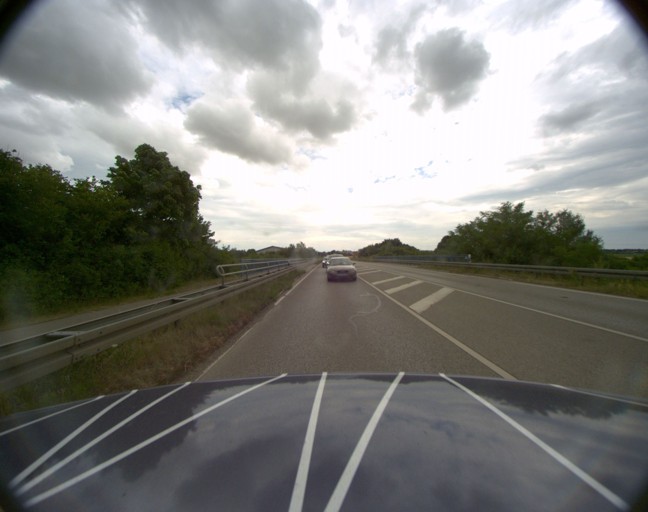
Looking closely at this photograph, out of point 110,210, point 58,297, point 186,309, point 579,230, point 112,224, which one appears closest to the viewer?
point 186,309

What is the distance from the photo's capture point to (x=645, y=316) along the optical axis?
5410 millimetres

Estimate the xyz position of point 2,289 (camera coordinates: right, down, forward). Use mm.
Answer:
(-8765, 846, 6177)

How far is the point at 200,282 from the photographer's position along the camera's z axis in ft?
41.7

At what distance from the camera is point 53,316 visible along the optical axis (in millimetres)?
6925

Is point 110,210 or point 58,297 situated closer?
point 58,297

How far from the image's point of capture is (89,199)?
27.5 ft

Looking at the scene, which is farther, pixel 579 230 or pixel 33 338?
pixel 579 230

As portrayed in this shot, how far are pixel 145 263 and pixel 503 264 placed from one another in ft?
66.1

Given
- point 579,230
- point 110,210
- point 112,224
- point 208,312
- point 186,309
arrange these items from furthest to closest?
1. point 579,230
2. point 112,224
3. point 110,210
4. point 208,312
5. point 186,309

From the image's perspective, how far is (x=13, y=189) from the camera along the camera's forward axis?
6648mm

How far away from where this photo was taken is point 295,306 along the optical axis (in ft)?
25.0

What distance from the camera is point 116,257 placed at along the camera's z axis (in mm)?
8765

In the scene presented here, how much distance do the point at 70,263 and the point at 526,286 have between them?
18415mm

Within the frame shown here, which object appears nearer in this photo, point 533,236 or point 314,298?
point 314,298

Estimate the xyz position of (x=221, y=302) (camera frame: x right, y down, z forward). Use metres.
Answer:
(-2.59, 1.10, 5.69)

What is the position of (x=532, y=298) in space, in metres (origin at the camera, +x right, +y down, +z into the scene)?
(6.90, 1.34, 7.57)

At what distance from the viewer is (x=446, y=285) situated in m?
11.4

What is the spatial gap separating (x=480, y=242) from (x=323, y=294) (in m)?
14.6

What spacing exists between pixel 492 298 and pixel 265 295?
26.4 feet

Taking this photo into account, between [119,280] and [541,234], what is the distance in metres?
23.8

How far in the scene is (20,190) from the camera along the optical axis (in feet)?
23.4

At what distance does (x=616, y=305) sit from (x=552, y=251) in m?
7.93
